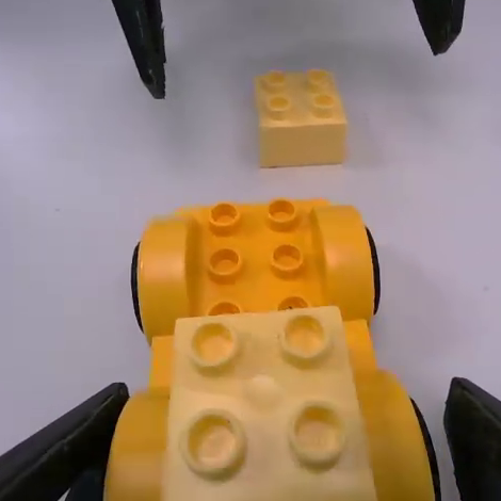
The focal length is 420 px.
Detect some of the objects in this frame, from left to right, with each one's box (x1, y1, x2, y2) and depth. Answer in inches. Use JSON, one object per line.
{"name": "yellow toy block", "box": [133, 199, 379, 341], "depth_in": 4.3}
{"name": "yellow toy block", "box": [255, 69, 348, 167], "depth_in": 5.9}

